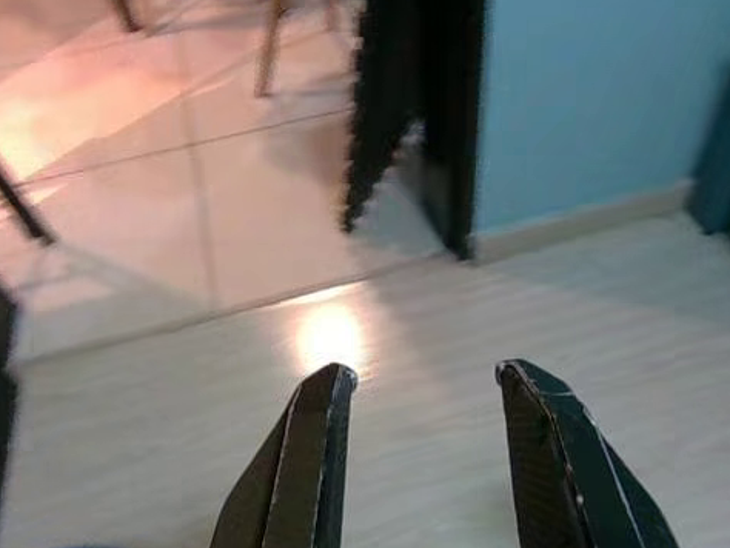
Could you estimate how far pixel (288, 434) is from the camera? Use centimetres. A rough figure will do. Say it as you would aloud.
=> Eight centimetres.
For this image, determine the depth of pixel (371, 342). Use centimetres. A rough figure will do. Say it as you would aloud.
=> One hundred six centimetres.
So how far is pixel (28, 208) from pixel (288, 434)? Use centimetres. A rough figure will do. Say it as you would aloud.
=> One hundred thirty centimetres.
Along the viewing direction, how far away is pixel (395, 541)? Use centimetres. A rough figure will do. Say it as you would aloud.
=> Eighty-five centimetres.
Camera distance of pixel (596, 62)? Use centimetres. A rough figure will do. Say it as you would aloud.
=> Eighty-nine centimetres.
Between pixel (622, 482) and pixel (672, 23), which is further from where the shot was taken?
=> Pixel (672, 23).
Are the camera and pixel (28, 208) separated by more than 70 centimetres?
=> Yep.
